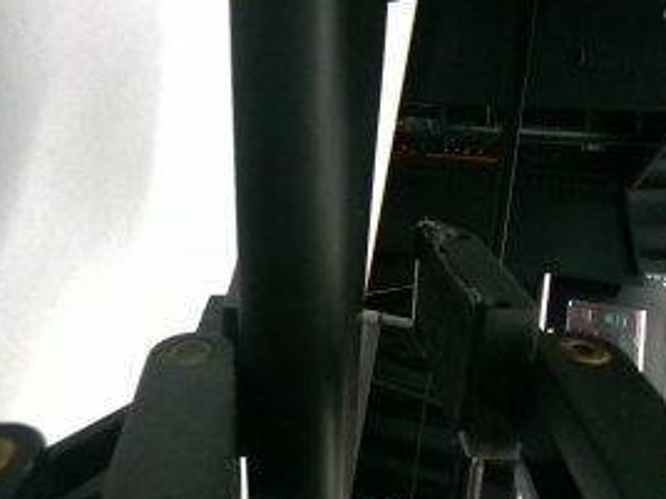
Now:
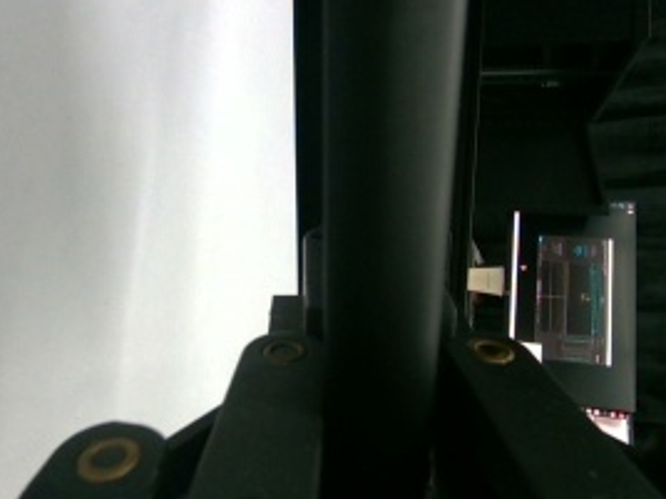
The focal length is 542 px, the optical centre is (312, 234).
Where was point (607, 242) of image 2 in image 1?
[640, 313]
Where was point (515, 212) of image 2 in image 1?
[546, 274]
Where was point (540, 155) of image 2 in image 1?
[576, 217]
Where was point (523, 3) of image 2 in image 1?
[567, 67]
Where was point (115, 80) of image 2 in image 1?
[156, 156]
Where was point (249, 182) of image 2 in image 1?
hidden
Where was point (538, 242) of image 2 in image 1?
[567, 306]
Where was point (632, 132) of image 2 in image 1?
out of view
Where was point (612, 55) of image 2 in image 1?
[656, 125]
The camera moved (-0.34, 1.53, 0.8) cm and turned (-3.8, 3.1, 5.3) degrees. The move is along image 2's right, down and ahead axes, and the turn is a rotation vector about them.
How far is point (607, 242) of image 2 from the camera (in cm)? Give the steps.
In image 1: (640, 313)
Lens distortion: small
Corrected for the turn = (640, 313) rotated by (3.8, -3.1, -5.3) degrees = (604, 247)
Disparity in y = 247 − 242 = 5 px, too small to triangulate
Estimated depth ≈ 166.0 cm
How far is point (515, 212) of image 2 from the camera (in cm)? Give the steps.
In image 1: (546, 274)
Lens distortion: small
Corrected for the turn = (546, 274) rotated by (3.8, -3.1, -5.3) degrees = (513, 218)
Disparity in y = 218 − 212 = 6 px, too small to triangulate
Estimated depth ≈ 171.9 cm
